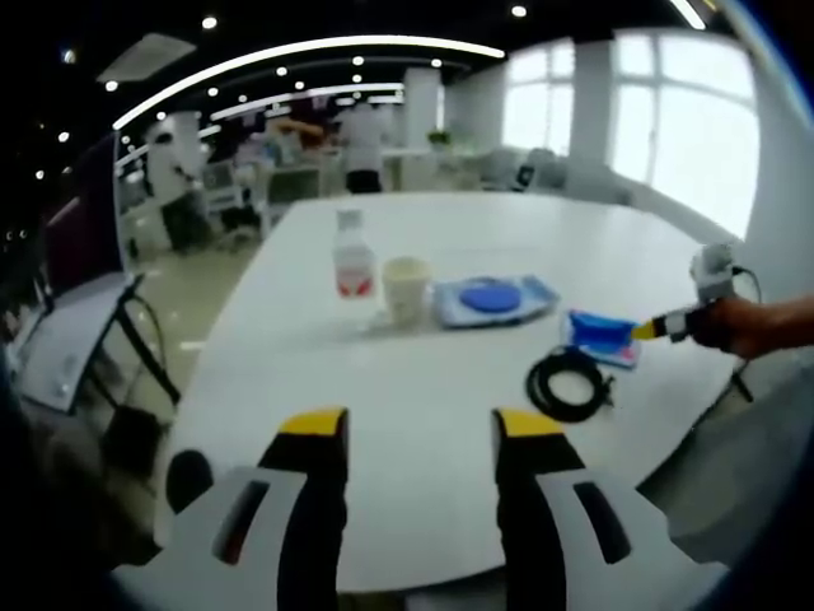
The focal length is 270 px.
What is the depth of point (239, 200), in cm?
218.0
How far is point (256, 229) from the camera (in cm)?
258.1
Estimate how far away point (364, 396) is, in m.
0.291
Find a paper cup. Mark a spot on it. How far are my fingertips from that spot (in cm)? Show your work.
Where the fingertips would meet: at (411, 404), depth ~ 12.4 cm
Paper cup: at (405, 274), depth ~ 36.7 cm
Forward = object depth - fingertip depth = 36.7 - 12.4 = 24.3 cm
Right of the fingertips ~ -1.4 cm
Down from the fingertips ~ -8.5 cm
Distance = sqrt(forward**2 + right**2 + down**2) = sqrt(24.3**2 + (-1.4)**2 + (-8.5)**2) = 25.8 cm
